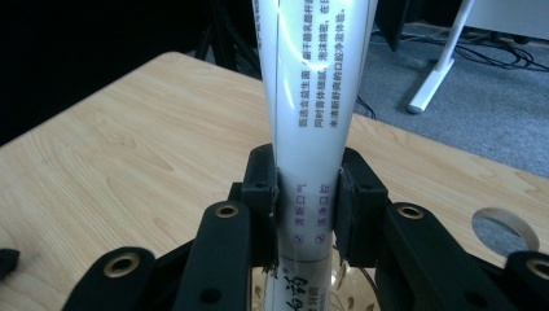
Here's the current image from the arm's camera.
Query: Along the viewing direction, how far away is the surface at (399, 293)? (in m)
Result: Somewhere near 0.065m.
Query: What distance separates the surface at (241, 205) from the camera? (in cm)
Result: 7.5cm from the camera.
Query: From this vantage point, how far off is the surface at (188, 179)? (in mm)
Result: That's 318mm.
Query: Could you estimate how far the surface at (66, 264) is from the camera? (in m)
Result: The depth is 0.263m.
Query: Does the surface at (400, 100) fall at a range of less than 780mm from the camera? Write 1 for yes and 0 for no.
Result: 0
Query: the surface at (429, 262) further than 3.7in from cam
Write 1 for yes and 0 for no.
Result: 0
